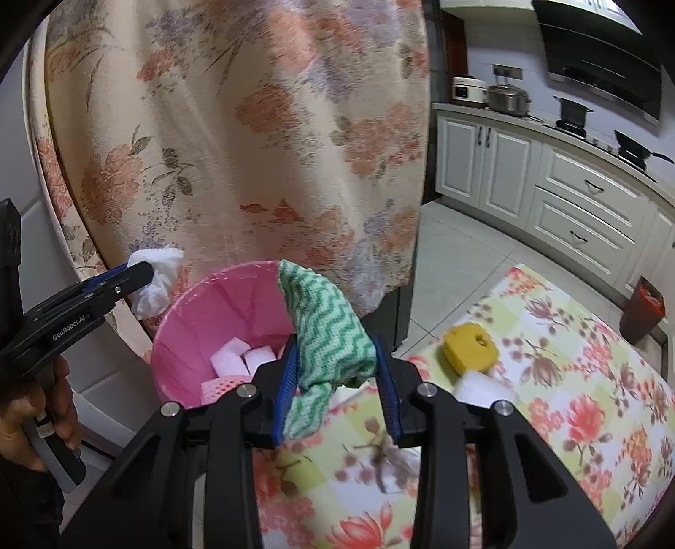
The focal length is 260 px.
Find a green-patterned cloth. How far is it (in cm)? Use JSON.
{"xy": [329, 334], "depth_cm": 10.8}
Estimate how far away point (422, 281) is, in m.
1.27
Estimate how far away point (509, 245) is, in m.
1.39
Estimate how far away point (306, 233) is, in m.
0.40
